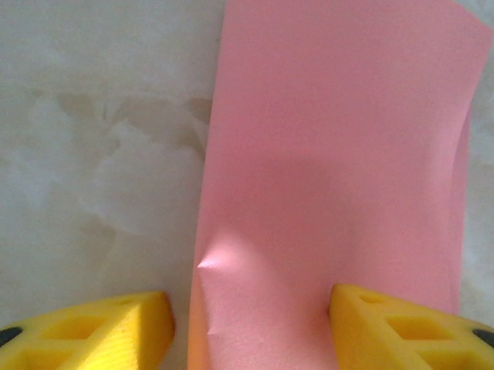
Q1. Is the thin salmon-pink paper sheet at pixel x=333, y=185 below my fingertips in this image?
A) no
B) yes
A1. A

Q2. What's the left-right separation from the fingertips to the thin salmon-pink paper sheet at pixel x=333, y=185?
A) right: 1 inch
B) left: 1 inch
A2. A

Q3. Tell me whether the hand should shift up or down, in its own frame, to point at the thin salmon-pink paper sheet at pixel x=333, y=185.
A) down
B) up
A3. B

